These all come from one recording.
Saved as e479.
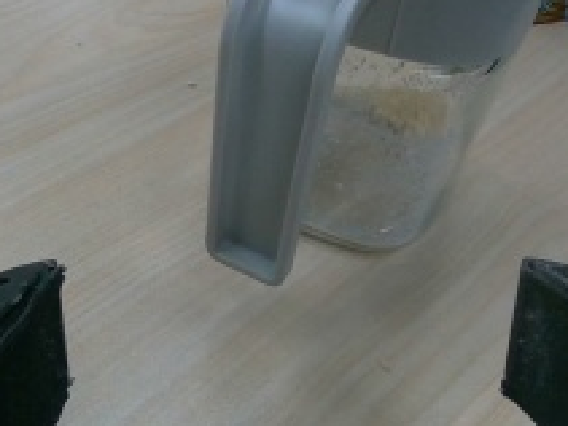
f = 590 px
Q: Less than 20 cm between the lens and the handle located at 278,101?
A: yes
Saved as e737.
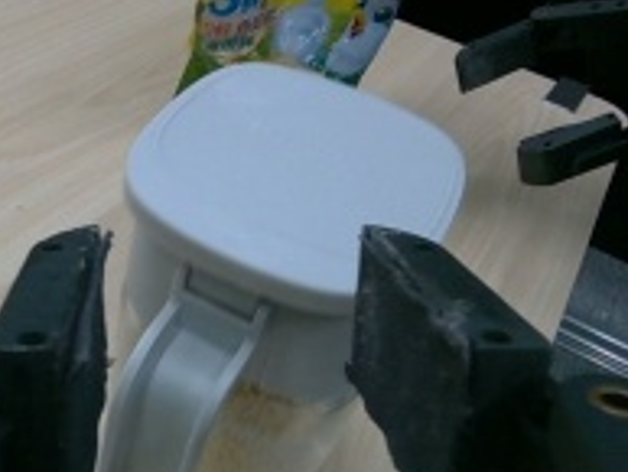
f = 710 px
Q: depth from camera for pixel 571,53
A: 37.7 cm
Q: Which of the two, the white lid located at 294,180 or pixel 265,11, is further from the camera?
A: pixel 265,11
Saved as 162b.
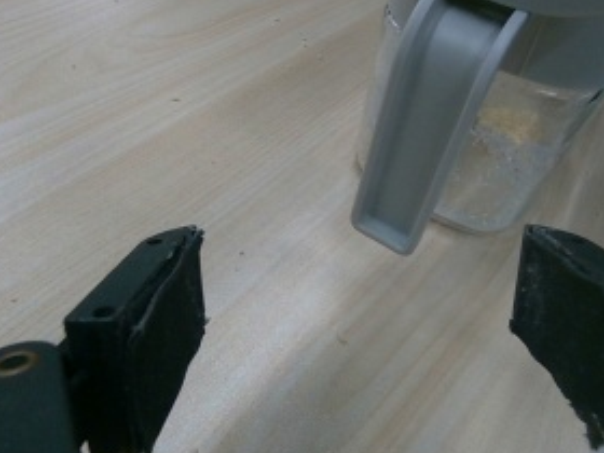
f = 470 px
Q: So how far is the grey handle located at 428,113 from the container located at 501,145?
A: 4.2 cm
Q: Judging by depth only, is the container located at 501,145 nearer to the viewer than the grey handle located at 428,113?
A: no
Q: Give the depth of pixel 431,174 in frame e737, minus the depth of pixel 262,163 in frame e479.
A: 5.6 cm
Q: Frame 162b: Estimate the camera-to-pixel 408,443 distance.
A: 12.9 cm
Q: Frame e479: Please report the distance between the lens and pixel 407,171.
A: 16.4 cm
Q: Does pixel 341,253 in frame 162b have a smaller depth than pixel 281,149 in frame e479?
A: no
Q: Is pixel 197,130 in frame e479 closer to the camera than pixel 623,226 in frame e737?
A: yes
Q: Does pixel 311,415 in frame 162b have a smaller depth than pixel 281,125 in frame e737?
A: yes
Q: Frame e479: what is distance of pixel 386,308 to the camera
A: 17.0 cm
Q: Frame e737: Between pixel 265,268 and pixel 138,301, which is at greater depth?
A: pixel 138,301
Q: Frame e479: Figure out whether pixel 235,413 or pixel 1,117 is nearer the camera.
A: pixel 235,413
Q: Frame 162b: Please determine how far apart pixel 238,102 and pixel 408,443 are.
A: 15.7 cm
